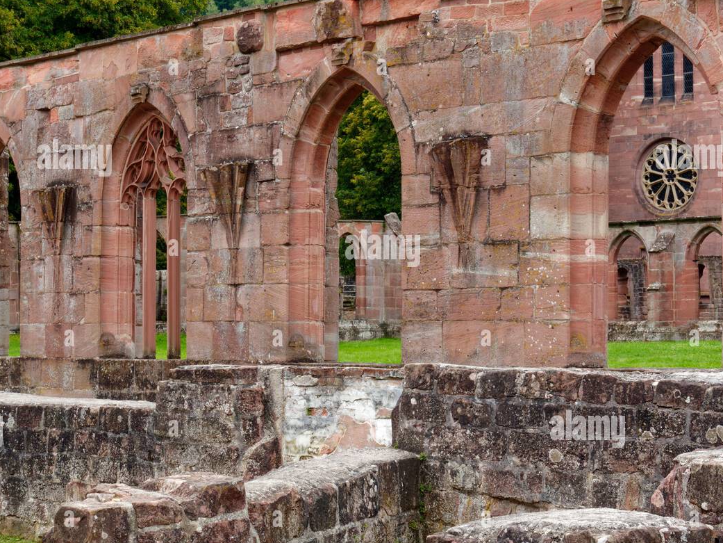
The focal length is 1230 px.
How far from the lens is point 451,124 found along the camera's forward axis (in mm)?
11389

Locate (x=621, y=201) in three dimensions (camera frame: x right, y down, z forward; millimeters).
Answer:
(8467, -2287, 39816)

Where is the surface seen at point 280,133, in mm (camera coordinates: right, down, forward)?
(-830, -1406, 12551)

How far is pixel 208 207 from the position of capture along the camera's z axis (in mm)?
13137

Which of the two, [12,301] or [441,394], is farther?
[12,301]

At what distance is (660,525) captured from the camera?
4692 millimetres

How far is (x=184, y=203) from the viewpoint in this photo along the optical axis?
29.1m

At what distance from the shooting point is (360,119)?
105 feet

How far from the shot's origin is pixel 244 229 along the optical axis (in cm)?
1284

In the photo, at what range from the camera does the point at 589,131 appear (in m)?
10.8

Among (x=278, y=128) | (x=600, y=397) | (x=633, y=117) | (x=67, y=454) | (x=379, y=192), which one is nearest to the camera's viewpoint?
(x=600, y=397)

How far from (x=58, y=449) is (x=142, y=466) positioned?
93cm

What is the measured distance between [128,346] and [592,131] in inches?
256

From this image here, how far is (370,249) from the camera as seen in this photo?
29052mm

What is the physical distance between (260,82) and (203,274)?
7.02ft

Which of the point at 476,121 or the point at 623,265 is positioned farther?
the point at 623,265

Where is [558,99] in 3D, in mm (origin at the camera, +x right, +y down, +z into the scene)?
(1742, -1515, 10804)

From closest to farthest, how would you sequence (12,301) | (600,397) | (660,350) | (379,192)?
(600,397), (660,350), (12,301), (379,192)

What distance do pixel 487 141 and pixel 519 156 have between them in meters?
0.35

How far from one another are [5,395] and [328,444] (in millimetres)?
3367

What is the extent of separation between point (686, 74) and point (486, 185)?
2921cm

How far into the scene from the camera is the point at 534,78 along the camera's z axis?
36.0 feet

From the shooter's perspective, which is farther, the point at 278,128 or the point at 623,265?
the point at 623,265
